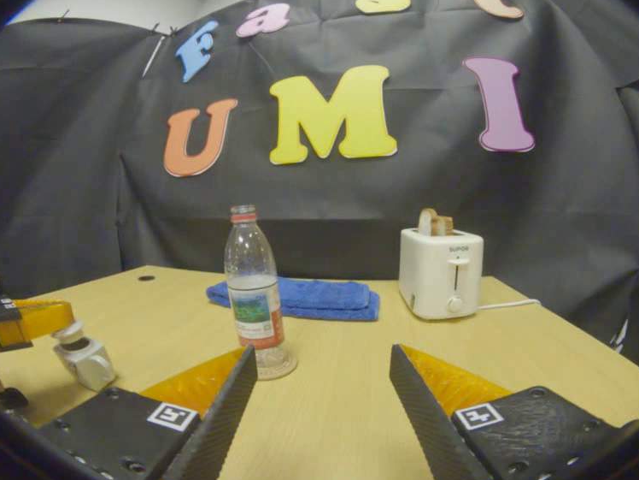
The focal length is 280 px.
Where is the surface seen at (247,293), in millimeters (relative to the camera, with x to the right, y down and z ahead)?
(-77, 63, 288)

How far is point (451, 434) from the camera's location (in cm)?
5.8

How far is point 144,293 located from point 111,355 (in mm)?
335

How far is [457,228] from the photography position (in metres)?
0.66

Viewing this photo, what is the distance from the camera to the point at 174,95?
91.4cm

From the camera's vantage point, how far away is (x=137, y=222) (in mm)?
960

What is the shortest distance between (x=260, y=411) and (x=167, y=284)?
590mm

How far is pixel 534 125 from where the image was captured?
21.12 inches

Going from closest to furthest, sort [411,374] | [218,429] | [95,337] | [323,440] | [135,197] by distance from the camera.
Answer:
1. [218,429]
2. [411,374]
3. [323,440]
4. [95,337]
5. [135,197]

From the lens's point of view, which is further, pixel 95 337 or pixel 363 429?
pixel 95 337

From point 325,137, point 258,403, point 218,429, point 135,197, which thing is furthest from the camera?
point 135,197

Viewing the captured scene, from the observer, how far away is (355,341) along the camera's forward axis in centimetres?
38.7

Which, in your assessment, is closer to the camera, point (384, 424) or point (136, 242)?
point (384, 424)

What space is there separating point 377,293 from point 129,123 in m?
1.29

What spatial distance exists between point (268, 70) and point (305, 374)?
3.203 feet

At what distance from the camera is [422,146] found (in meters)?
0.66

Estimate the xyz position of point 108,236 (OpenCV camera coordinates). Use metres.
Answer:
(-0.872, -0.026, 0.930)

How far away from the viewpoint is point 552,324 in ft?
1.13

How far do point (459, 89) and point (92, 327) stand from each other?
1057 millimetres

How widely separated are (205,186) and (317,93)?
1.591 feet

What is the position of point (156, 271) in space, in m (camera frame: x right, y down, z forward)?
(-0.550, 0.116, 0.834)

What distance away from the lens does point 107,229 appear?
92.3 centimetres

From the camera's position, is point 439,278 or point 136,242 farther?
point 136,242
